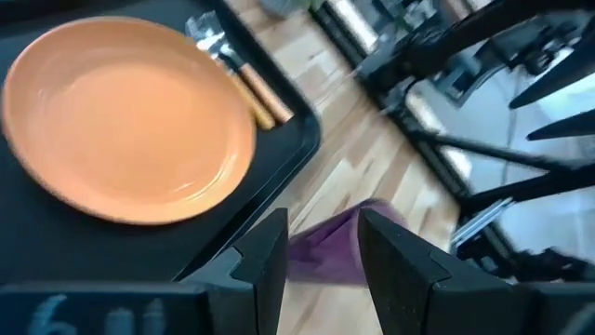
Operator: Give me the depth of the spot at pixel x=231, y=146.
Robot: Roughly 0.401 m.
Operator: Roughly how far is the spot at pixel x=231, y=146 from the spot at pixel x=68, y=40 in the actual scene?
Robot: Roughly 0.206 m.
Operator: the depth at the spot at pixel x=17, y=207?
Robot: Roughly 0.271 m.
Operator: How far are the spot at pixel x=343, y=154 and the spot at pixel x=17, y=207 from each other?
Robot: Roughly 0.446 m.
